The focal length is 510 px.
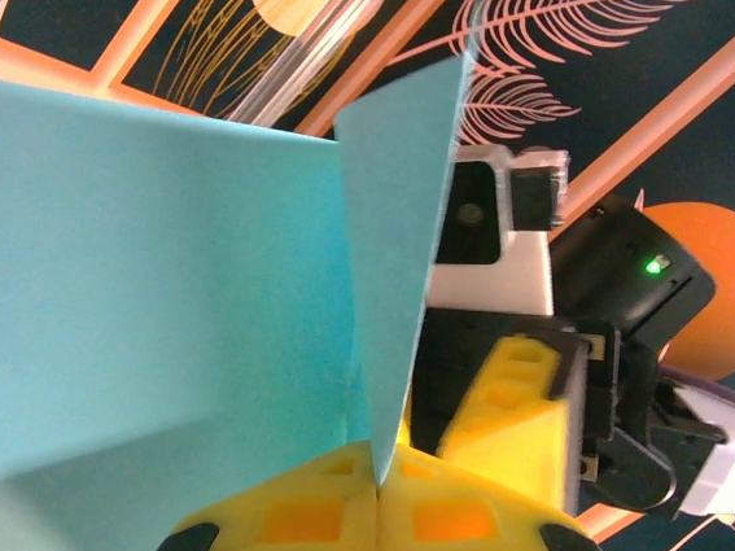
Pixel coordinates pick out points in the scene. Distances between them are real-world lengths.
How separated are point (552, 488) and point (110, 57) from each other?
0.636m

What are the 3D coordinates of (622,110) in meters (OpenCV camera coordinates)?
(0.328, -0.211, 0.659)

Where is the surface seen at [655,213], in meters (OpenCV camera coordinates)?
(0.367, -0.079, 0.653)

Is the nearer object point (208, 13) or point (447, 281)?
point (447, 281)

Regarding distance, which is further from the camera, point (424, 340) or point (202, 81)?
point (202, 81)

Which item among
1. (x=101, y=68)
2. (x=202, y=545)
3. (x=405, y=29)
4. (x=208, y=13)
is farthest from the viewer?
(x=405, y=29)

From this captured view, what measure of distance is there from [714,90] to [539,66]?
0.687ft

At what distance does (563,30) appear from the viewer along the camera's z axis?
0.678 meters

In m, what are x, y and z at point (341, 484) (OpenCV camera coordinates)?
(-0.004, 0.031, 0.074)

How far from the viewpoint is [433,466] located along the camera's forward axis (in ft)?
0.265

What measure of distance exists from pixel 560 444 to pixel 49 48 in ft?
1.985

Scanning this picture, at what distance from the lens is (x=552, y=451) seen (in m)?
0.130

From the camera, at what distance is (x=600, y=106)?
2.192 ft

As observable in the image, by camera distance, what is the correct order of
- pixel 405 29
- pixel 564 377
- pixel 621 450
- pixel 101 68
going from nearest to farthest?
pixel 564 377 < pixel 621 450 < pixel 101 68 < pixel 405 29

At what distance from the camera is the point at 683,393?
0.305 m

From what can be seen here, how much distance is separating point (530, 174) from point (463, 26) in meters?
0.633

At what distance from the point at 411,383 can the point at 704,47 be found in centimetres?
65.5

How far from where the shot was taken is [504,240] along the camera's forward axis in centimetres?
19.0

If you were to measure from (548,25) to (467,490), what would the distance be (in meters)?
0.746

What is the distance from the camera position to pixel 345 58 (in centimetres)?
78.8

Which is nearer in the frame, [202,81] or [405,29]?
[202,81]

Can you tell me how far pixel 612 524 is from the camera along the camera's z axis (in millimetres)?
712

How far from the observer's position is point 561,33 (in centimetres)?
67.8
